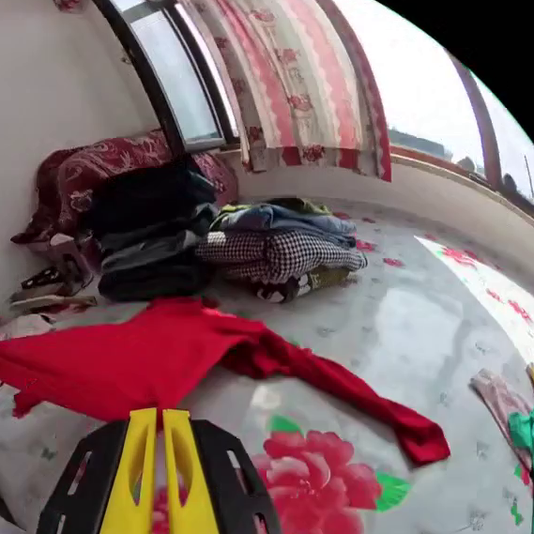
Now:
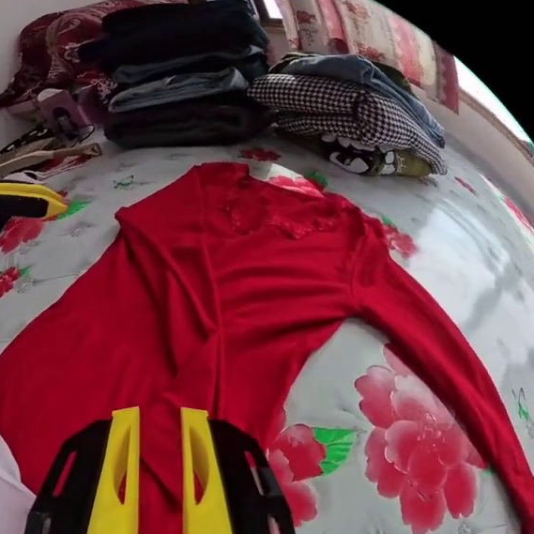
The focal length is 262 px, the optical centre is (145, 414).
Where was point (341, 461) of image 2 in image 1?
hidden
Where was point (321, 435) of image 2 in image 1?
hidden
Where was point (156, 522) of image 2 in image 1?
out of view
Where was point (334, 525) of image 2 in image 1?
out of view
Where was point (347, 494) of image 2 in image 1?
out of view
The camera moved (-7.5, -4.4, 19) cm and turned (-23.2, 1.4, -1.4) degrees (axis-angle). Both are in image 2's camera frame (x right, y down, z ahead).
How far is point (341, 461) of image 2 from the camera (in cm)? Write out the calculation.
Same point in image 1: hidden, so can't triangulate
Depth: about 21.3 cm
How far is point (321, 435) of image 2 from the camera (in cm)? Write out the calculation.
Same point in image 1: hidden, so can't triangulate
Depth: about 22.6 cm
